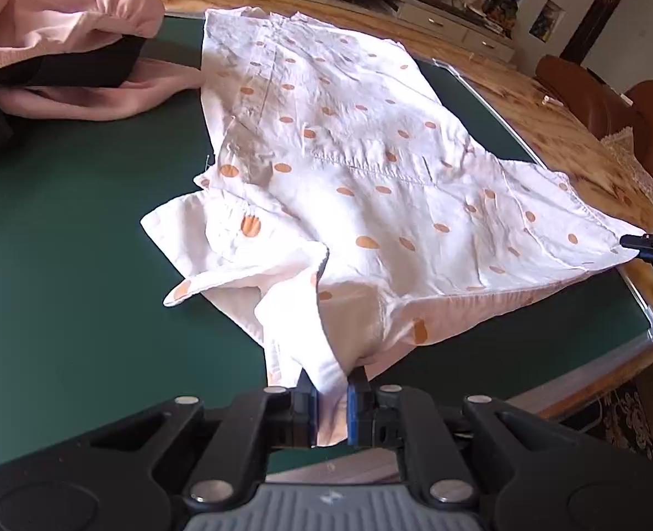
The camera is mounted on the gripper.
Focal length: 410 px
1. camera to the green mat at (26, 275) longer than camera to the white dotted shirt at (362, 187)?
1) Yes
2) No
2)
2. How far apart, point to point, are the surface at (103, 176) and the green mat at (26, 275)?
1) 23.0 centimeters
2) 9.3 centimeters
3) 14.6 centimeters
2)
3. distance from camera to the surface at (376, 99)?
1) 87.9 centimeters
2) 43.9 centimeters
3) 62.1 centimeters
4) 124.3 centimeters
2)
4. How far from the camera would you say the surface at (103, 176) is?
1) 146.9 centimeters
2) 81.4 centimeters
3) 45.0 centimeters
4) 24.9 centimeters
4)
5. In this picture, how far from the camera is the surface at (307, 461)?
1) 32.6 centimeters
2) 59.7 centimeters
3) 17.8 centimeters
3)
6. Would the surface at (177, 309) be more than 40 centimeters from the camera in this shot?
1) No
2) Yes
1)
